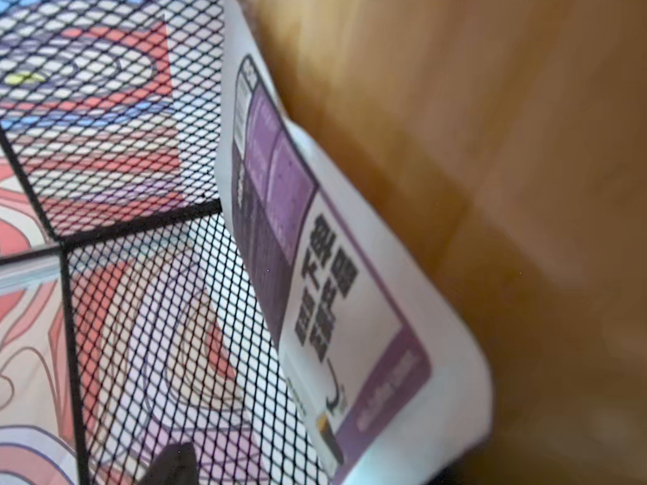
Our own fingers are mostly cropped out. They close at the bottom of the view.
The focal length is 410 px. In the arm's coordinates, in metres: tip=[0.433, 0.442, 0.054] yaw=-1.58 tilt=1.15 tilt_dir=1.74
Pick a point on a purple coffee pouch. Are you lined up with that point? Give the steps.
Purple coffee pouch: at (329, 273)
Spot straight below the gripper: (366, 442)
Gap right in the image ~ -0.022 m
Gap up in the image ~ 0.031 m
Image right, in the arm's axes = (cos(yaw), sin(yaw)) = (cos(-1.58), sin(-1.58)) = (-0.009, -1.000)
Image up, in the arm's axes = (-sin(yaw), cos(yaw)) = (1.000, -0.009)
Move = gap right * image right + gap up * image up = -0.022 * (-0.009, -1.000) + 0.031 * (1.000, -0.009) = (0.031, 0.022) m
New position = tip + move = (0.433, 0.442) + (0.031, 0.022) = (0.464, 0.464) m
Length of the move = sqrt(0.031**2 + 0.022**2) = 0.038 m
Lined up (within 0.02 m)? 0.038 >= 0.02, so no
